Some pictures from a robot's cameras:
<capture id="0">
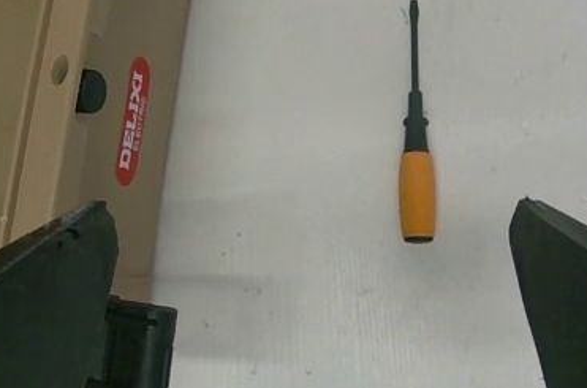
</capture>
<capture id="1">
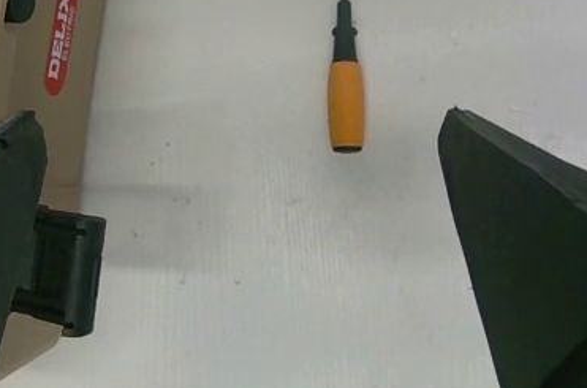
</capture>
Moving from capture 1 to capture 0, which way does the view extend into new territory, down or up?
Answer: Up
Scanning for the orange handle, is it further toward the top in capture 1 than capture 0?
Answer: Yes
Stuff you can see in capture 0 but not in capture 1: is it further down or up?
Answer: Up
